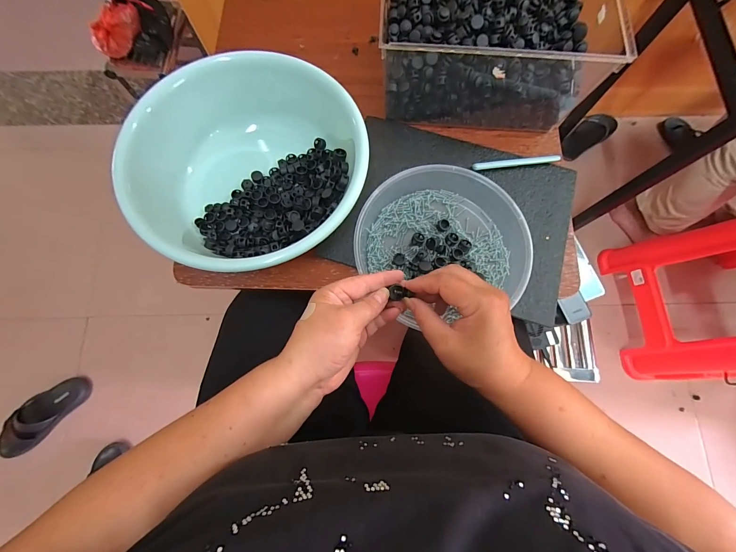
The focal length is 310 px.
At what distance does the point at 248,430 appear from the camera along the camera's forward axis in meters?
0.24

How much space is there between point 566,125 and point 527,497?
1350 mm

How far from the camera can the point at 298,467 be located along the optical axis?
19.2 centimetres

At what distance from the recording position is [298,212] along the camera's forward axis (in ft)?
1.44

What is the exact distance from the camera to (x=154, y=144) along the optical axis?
41.8cm

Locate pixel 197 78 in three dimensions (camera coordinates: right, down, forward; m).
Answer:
(-0.214, -0.249, 0.393)

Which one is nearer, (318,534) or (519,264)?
(318,534)

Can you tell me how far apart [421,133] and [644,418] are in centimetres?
108.5

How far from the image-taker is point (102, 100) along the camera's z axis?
1.50 meters

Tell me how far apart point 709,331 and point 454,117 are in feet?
3.88

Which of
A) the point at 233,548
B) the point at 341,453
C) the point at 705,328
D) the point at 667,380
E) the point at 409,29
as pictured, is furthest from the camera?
the point at 705,328

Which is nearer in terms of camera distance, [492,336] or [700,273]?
[492,336]

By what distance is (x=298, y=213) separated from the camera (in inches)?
17.23

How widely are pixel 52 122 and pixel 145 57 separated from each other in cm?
92.7

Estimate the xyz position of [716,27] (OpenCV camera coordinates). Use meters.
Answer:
(0.754, -0.538, 0.676)

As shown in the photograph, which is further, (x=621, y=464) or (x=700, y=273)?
(x=700, y=273)

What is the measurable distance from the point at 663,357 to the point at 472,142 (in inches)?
33.39

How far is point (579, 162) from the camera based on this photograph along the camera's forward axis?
1207mm

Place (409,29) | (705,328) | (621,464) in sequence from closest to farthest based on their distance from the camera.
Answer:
(621,464) < (409,29) < (705,328)

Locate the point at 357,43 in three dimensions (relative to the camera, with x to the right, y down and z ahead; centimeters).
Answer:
(-1.9, -44.0, 58.9)

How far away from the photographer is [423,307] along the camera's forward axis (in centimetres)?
28.5

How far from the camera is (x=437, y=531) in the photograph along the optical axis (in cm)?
14.9

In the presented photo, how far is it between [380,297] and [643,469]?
0.812 feet
